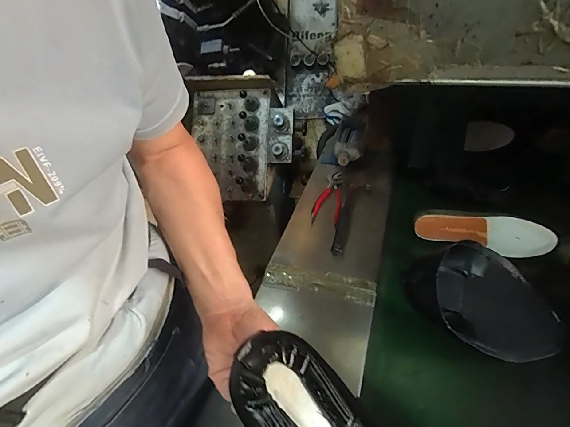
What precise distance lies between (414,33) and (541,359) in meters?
0.524

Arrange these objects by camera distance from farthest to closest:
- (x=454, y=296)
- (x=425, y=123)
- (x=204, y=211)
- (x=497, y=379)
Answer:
(x=425, y=123) > (x=454, y=296) > (x=497, y=379) > (x=204, y=211)

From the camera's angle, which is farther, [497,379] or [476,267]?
[476,267]

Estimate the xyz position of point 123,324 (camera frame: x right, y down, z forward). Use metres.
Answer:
(-0.153, 0.106, 0.316)

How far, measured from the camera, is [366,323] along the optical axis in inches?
22.17

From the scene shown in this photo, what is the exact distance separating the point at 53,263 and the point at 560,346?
69.3 cm

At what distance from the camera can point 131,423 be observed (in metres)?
0.371

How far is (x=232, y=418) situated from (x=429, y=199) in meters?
0.694

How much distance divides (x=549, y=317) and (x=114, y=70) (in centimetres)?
70.8

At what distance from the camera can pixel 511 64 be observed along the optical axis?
0.368m

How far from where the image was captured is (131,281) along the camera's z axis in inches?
12.64

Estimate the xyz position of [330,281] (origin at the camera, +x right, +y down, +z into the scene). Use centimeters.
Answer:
(9.1, 13.4, 63.7)

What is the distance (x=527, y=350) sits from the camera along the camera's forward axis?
0.505 meters

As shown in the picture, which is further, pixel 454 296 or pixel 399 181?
pixel 399 181

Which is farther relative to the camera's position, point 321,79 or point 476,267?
point 321,79

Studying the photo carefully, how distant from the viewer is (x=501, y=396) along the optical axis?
19.15 inches

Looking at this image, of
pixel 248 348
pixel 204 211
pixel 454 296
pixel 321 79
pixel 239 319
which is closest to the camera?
pixel 248 348

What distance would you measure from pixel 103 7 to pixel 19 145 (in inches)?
4.15

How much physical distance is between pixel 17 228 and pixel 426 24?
42.2 cm

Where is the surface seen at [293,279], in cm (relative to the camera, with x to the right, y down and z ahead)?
(1.9, 13.2, 65.2)

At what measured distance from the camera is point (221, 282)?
0.370 metres

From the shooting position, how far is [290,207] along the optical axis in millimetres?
1102

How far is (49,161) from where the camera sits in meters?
0.202
